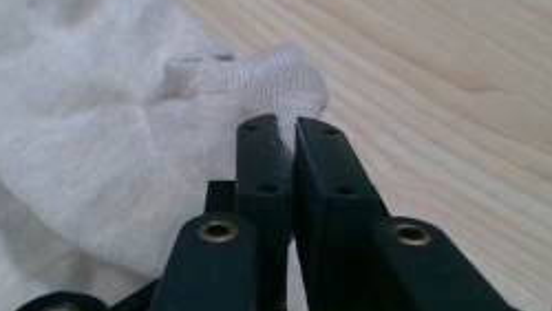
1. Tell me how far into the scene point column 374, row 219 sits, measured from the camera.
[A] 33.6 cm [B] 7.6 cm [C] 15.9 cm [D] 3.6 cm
B
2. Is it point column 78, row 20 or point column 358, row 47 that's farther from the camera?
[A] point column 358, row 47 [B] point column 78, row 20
A
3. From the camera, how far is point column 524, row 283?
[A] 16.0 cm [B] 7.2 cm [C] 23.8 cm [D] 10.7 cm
A
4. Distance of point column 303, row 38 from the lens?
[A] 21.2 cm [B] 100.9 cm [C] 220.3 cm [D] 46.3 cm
A
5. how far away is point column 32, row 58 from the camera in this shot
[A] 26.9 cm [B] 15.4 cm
B
